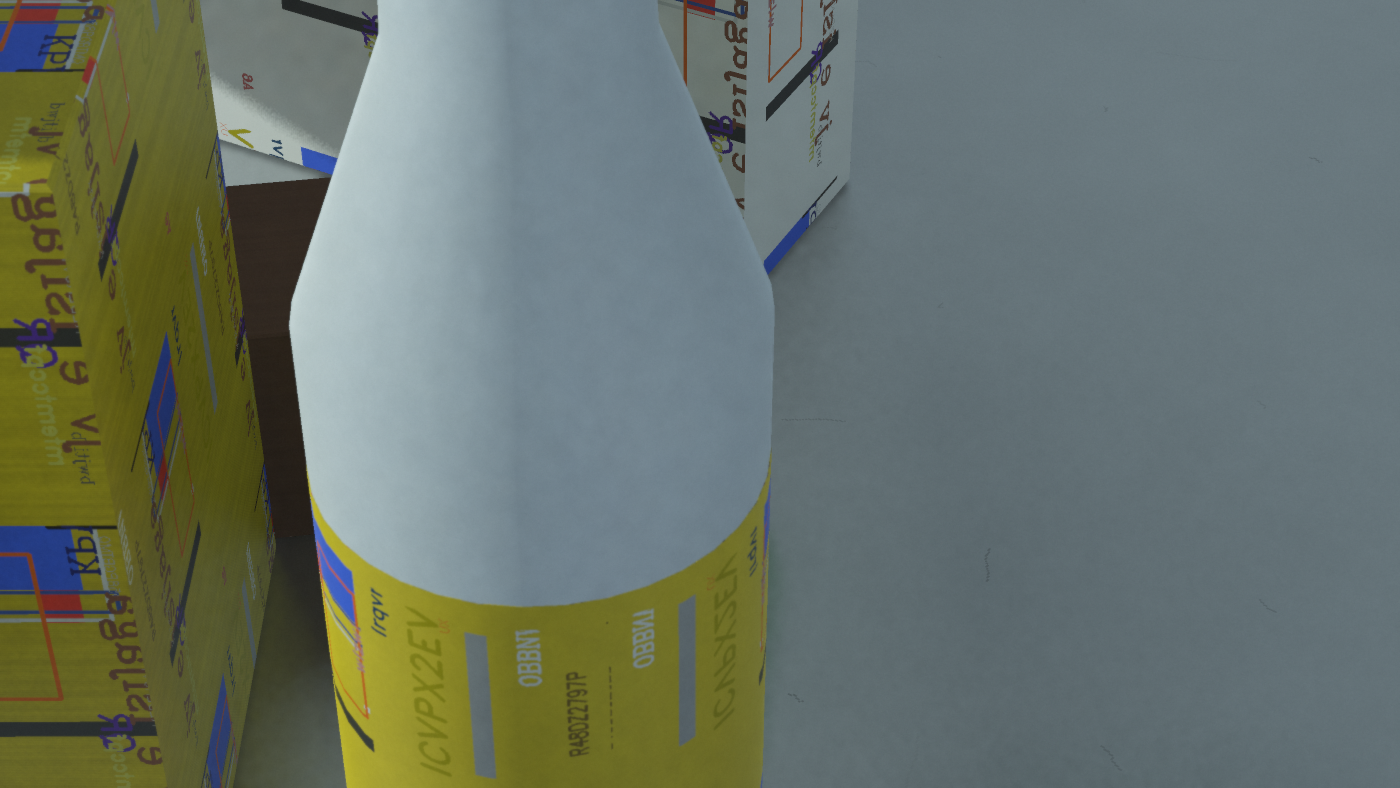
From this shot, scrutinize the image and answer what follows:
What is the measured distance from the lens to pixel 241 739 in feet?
1.44

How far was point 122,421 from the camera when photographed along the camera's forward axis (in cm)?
34.7

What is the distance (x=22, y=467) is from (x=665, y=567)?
9.3cm

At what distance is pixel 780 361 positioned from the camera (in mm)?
525

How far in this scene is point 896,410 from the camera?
0.51 m

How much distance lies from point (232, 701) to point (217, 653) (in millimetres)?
17

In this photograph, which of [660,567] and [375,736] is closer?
[660,567]

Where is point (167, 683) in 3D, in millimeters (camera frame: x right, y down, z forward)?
(-80, 43, 376)

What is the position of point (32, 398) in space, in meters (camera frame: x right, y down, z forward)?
(-0.087, 0.001, 0.329)

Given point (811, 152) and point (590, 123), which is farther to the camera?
point (811, 152)

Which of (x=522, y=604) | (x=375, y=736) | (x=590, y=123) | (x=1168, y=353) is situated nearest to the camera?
(x=590, y=123)

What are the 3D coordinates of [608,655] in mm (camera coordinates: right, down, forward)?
(-11, 32, 310)

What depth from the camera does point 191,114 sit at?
39.6 centimetres

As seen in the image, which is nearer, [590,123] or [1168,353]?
[590,123]

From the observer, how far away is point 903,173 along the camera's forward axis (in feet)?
1.90

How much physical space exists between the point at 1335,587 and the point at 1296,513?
0.069 feet

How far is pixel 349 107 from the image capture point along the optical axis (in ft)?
1.84

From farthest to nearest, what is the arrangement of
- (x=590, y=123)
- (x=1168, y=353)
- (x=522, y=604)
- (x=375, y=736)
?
(x=1168, y=353) > (x=375, y=736) > (x=522, y=604) > (x=590, y=123)

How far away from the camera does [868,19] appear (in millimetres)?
632

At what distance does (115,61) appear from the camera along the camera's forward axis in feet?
1.12

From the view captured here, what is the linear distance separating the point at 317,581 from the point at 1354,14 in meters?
0.32

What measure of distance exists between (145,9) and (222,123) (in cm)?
22.4

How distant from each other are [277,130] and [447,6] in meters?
0.32
